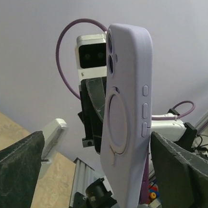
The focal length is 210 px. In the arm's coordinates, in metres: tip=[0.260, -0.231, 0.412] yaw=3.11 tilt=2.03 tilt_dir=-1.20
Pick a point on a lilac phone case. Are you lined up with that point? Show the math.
Lilac phone case: at (124, 124)
Going straight down, the gripper lands at: (96, 135)
Error right in the picture ~ 0.010 m
Error up in the picture ~ -0.001 m
Picture right, in the arm's axes = (cos(yaw), sin(yaw)) = (cos(3.11), sin(3.11)) = (-1.000, 0.032)
Picture up, in the arm's axes = (-sin(yaw), cos(yaw)) = (-0.032, -1.000)
Move = error right * picture right + error up * picture up = 0.010 * (-1.000, 0.032) + (-0.001) * (-0.032, -1.000) = (-0.010, 0.001) m
New position = tip + move = (0.260, -0.231) + (-0.010, 0.001) = (0.250, -0.230) m
Length of the move = sqrt((-0.010)**2 + 0.001**2) = 0.010 m
Lined up (within 0.02 m)? 0.010 < 0.02, so yes
